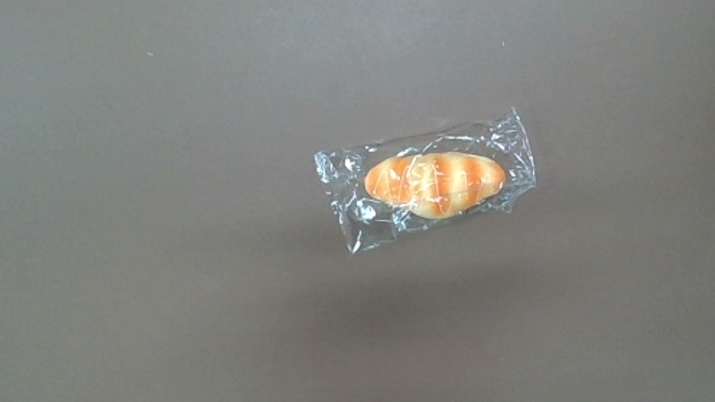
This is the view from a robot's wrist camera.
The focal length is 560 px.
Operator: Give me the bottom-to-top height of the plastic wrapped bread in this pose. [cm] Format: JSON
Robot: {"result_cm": 2.7}
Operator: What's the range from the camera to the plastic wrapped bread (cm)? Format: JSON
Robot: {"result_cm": 53.5}
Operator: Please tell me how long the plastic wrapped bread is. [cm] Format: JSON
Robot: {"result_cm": 20.0}
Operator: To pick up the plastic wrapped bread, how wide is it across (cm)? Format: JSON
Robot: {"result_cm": 8.9}
